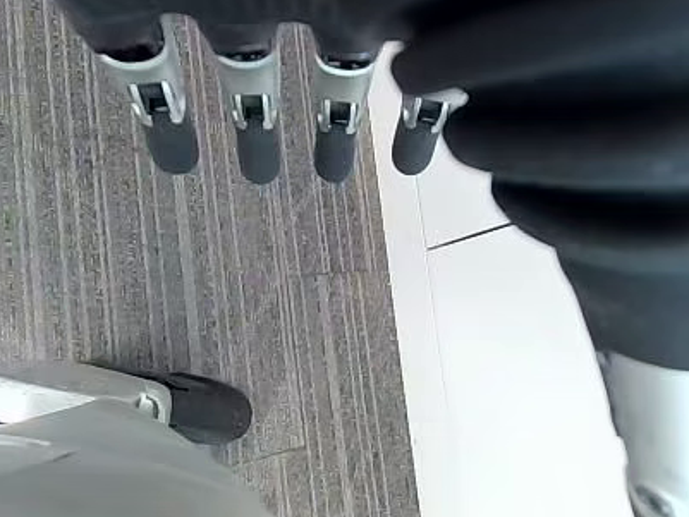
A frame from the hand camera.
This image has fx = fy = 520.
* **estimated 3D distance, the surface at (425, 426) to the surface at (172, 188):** 0.427 m
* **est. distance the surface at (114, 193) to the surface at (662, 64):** 0.623 m
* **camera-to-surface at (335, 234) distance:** 0.686 m
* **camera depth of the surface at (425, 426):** 0.671 m
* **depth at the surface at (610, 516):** 0.477 m
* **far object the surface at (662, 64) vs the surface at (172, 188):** the surface at (172, 188)
